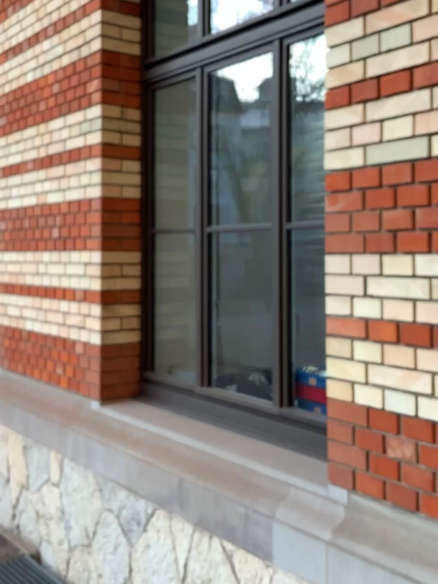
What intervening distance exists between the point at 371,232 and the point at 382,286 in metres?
0.18

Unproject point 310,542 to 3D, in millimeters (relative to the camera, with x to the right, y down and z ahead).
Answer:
(300, 818, 2598)

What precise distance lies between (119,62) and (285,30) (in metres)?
1.22

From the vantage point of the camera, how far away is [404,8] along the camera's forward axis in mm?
2300

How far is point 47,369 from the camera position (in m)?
4.62

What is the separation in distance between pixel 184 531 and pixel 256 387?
2.27ft

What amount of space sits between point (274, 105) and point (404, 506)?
167 cm

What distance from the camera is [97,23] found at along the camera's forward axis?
408 cm

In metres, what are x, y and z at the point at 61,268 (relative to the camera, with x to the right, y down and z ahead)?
(-0.91, -0.14, 4.43)

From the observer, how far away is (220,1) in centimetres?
388

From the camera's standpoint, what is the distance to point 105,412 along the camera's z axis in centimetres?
396

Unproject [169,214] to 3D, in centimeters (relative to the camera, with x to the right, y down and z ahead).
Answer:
(-28, -44, 433)

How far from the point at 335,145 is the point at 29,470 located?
287 centimetres

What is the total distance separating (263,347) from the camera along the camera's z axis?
339 cm

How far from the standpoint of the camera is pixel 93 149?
417 cm

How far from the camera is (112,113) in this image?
160 inches

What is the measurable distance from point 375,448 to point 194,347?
2.02 m

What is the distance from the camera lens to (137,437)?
3.61 m
